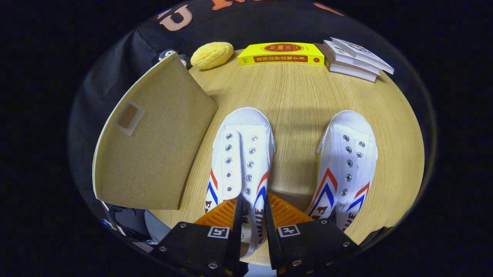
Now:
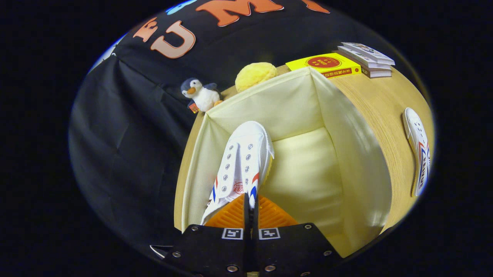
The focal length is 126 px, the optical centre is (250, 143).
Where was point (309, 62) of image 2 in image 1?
[267, 46]
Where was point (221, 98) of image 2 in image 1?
[188, 67]
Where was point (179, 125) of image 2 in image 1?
hidden
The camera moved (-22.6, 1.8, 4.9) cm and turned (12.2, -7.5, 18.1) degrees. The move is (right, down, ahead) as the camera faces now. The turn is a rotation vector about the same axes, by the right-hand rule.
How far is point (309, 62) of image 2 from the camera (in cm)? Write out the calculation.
In image 1: (267, 46)
Lens distortion: too large to triangulate
Depth by eye ≈ 34.7 cm
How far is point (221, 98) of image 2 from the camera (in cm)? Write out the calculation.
In image 1: (188, 67)
Lens distortion: too large to triangulate
Depth by eye ≈ 53.4 cm
